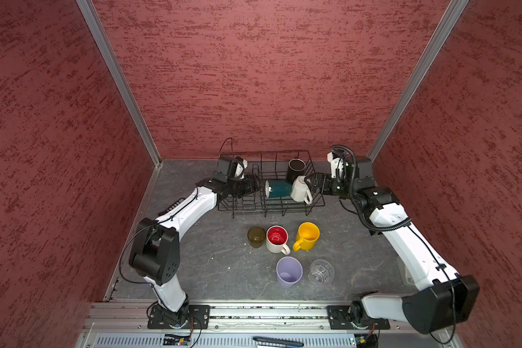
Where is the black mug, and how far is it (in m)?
(295, 165), 1.053 m
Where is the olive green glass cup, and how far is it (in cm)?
(255, 234), 87.8 cm
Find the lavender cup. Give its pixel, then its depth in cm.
(289, 270), 77.5 cm
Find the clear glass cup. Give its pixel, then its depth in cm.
(321, 272), 84.9 cm
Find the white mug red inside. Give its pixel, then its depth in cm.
(277, 237), 93.5 cm
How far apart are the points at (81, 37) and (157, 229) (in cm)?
71.5
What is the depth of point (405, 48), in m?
0.836
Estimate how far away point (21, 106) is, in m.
0.535
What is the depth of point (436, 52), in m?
0.822
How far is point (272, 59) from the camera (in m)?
0.852
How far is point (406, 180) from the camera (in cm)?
98.8
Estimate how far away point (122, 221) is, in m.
0.957
